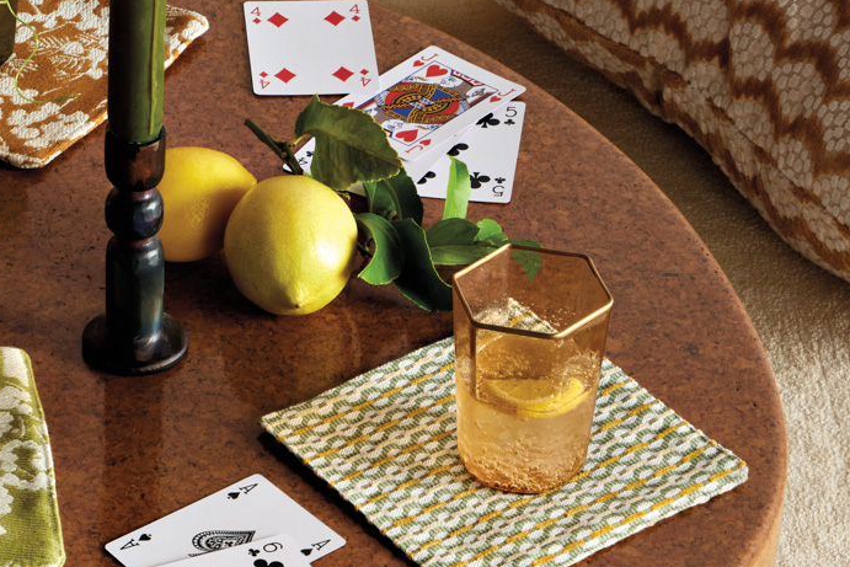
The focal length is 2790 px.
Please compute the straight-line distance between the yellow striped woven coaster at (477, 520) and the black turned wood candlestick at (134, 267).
Close to 19 centimetres.
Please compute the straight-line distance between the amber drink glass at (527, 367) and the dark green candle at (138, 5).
Close to 23 centimetres.
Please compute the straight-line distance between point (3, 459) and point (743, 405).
Close to 34 centimetres.
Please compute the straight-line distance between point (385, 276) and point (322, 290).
Close to 3 centimetres.
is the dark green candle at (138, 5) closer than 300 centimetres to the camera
yes
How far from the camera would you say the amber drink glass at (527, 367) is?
120 centimetres from the camera.
